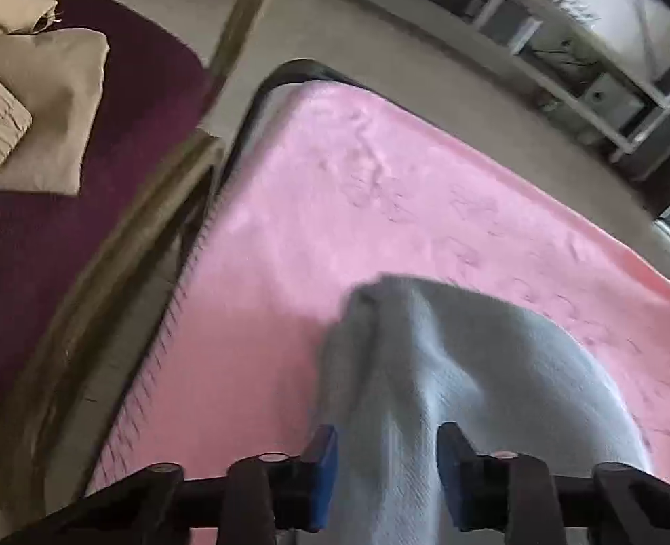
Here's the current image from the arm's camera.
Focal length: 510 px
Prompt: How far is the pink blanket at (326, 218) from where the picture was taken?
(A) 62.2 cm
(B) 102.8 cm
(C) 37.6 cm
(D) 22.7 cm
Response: C

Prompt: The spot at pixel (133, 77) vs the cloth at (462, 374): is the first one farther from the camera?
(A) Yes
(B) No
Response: A

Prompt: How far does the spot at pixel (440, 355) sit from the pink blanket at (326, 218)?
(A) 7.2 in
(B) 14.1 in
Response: A

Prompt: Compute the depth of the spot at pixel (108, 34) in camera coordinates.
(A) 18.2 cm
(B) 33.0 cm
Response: B

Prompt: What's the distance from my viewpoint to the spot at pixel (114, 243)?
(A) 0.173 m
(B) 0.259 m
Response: B

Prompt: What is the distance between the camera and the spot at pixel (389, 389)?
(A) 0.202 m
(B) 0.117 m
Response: A

